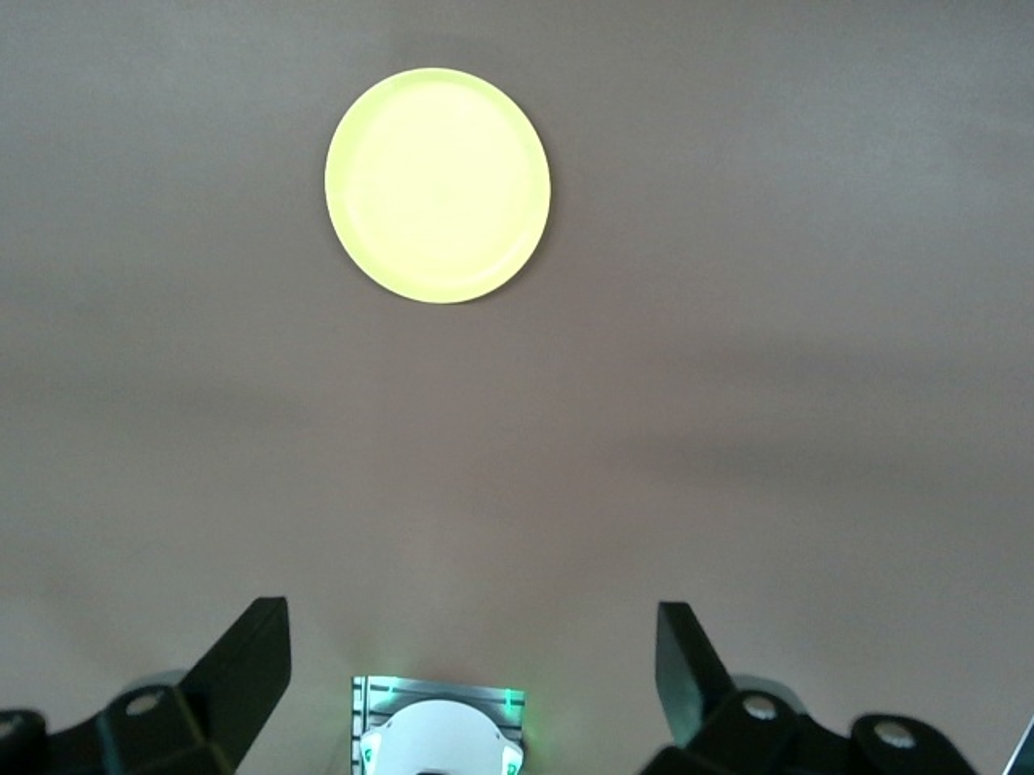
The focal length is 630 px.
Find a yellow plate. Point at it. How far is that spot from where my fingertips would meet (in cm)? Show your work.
Where the fingertips would meet: at (479, 617), depth ≈ 16.4 cm
Yellow plate: at (438, 186), depth ≈ 52.3 cm
Ahead = object depth - fingertip depth = 52.3 - 16.4 = 35.9 cm
Right of the fingertips ≈ -5.8 cm
Down from the fingertips ≈ -23.0 cm
Total distance = √(ahead² + right² + down²) = √(35.9² + (-5.8)² + (-23.0)²) = 43.0 cm
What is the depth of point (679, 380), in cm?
57.4
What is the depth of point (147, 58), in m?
0.498
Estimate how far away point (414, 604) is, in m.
0.659
